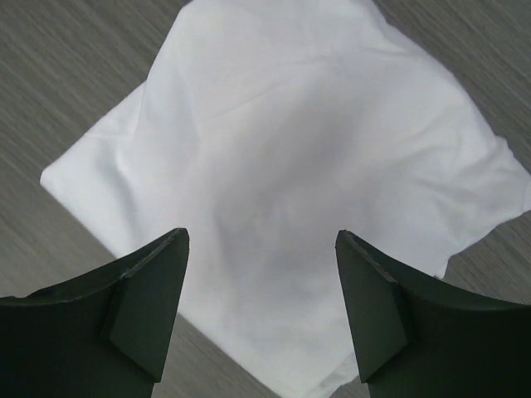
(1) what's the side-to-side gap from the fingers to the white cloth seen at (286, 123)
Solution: Around 1.4 centimetres right.
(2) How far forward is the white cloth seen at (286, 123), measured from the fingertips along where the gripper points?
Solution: Close to 7.5 centimetres.
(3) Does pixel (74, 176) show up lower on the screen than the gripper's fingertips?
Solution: No.
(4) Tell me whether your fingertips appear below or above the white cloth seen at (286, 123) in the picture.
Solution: In the picture, the fingertips are below the white cloth seen at (286, 123).
